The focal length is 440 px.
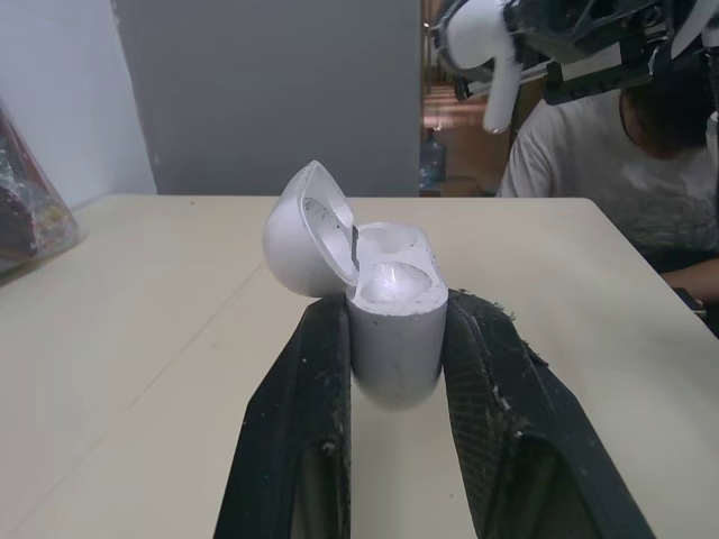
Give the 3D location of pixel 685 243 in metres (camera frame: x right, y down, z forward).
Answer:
(0.673, -0.056, 0.905)

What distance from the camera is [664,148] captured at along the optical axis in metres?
0.791

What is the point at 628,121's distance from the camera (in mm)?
782

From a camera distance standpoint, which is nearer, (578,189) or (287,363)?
(287,363)

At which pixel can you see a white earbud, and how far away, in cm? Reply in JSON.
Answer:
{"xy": [502, 91], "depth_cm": 16.5}

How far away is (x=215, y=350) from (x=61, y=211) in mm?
338

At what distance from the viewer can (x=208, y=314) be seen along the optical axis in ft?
1.249

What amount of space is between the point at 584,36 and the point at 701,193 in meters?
0.934

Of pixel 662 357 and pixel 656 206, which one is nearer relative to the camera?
pixel 662 357

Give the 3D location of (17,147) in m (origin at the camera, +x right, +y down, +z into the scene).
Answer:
(-0.386, -0.138, 0.488)

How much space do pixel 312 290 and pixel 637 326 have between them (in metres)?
0.328

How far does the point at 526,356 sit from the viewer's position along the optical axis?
68 mm

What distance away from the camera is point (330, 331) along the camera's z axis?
7.7 centimetres

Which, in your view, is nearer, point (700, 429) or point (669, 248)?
point (700, 429)

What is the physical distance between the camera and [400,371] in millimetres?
85

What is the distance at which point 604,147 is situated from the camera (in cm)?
84.1

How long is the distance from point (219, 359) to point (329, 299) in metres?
0.262

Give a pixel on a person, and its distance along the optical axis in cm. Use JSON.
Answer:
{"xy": [595, 147], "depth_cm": 84.3}

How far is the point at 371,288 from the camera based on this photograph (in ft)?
0.289
